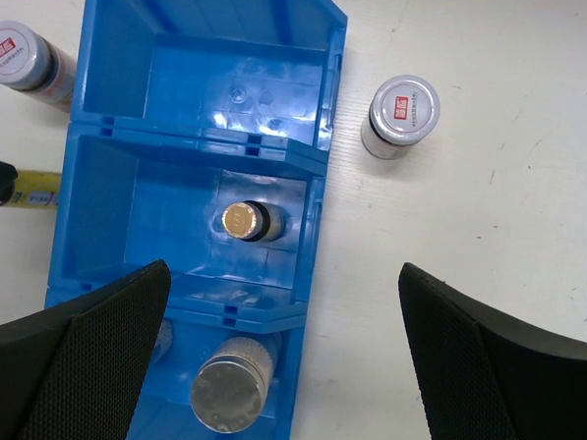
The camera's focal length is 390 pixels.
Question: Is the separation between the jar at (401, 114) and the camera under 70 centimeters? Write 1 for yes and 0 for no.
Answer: 1

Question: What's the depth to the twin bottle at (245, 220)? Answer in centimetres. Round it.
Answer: 29

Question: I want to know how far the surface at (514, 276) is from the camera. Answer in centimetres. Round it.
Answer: 43

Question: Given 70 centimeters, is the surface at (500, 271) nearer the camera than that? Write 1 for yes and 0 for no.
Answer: 1

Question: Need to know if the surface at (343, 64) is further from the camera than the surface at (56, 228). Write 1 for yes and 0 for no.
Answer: 1

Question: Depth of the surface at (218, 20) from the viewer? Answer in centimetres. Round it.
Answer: 41

